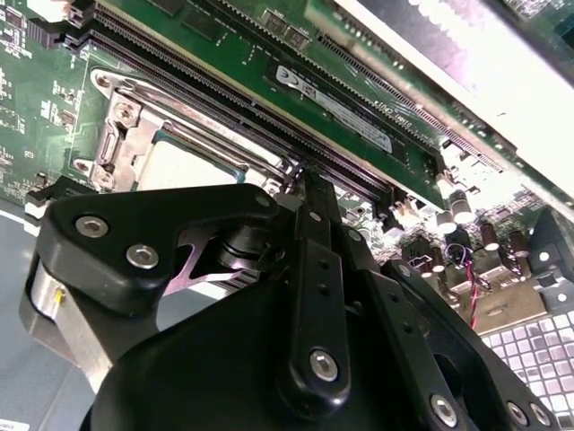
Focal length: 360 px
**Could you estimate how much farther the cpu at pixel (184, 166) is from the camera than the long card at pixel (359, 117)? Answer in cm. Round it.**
3cm

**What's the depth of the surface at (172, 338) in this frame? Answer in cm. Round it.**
6cm

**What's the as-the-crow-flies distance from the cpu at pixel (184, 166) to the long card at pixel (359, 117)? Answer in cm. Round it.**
8cm

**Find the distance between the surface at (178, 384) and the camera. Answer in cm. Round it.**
6cm

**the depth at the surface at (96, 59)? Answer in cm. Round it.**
13cm

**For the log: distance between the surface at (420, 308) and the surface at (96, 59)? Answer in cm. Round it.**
15cm

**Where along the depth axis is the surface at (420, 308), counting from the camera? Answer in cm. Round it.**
11cm

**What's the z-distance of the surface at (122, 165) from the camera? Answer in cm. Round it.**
17cm

